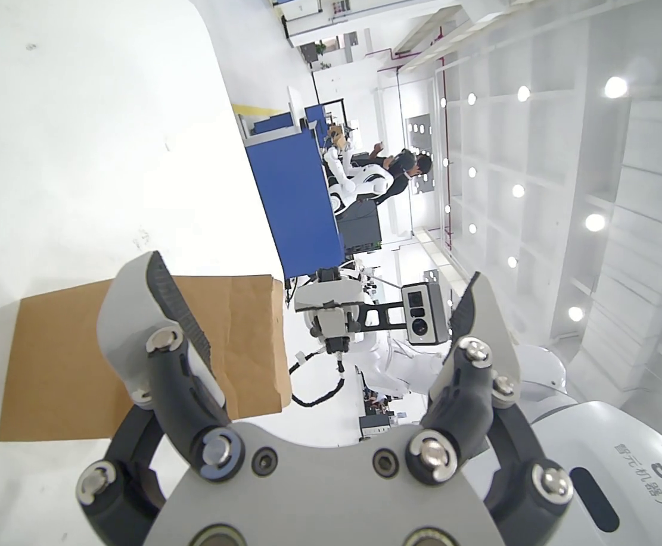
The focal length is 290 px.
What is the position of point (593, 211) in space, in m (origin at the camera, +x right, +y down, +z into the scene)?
(4.128, -0.960, 4.316)

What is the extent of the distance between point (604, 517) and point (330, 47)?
8.14 m

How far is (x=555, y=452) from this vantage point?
0.35m

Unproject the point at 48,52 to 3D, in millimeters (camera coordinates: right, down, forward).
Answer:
(-219, -171, 188)

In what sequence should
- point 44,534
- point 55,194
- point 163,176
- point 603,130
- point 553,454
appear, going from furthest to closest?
1. point 603,130
2. point 553,454
3. point 163,176
4. point 55,194
5. point 44,534

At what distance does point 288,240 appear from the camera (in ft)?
3.99

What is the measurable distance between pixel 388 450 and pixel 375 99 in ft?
25.86

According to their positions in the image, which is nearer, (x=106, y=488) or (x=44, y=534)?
(x=106, y=488)

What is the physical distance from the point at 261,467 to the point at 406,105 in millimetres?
8026

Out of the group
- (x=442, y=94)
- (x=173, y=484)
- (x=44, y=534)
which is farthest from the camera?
(x=442, y=94)

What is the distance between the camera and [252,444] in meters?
0.06

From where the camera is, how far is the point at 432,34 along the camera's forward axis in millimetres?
6307

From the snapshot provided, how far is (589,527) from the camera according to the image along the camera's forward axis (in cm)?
27.3

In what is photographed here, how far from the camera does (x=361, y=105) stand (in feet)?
21.94

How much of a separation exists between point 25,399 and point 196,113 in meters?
0.42

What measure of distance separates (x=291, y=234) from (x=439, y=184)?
7.08 meters

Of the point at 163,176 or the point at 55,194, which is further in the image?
the point at 163,176

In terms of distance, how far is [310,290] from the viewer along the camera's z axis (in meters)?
0.29

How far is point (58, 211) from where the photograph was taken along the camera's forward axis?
0.622ft

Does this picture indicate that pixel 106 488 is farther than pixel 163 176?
No

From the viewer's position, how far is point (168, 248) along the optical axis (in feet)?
1.01

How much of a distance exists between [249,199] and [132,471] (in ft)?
1.85

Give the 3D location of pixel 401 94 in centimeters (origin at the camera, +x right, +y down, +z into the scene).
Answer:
(168.7, -426.2, 662.4)
